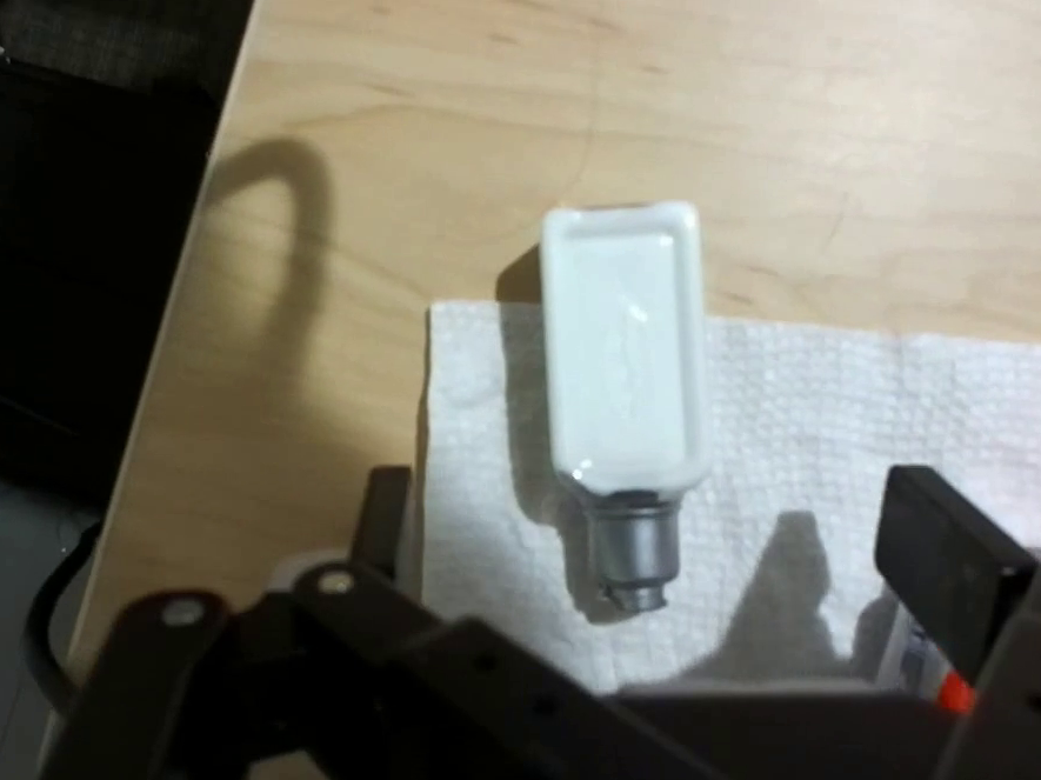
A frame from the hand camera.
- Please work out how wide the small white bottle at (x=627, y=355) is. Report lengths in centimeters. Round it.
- approx. 3 cm
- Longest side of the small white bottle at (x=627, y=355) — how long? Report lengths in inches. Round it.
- approx. 3 in
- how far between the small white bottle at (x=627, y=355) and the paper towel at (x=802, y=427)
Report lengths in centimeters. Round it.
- approx. 5 cm
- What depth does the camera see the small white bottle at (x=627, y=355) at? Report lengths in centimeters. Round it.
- approx. 17 cm
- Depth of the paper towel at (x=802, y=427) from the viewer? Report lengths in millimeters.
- approx. 185 mm
